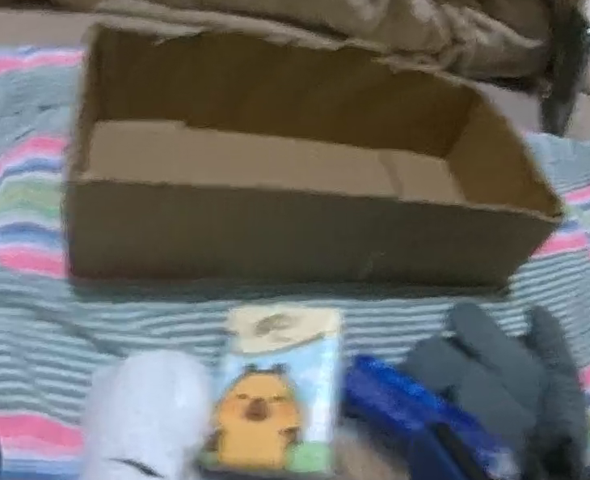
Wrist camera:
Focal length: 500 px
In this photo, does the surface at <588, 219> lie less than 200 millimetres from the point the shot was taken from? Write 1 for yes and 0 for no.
0
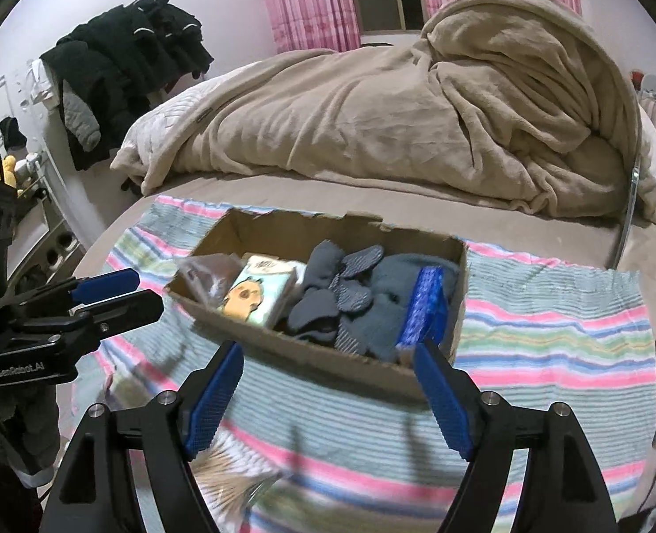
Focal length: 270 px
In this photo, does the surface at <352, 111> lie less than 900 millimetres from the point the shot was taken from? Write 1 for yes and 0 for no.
1
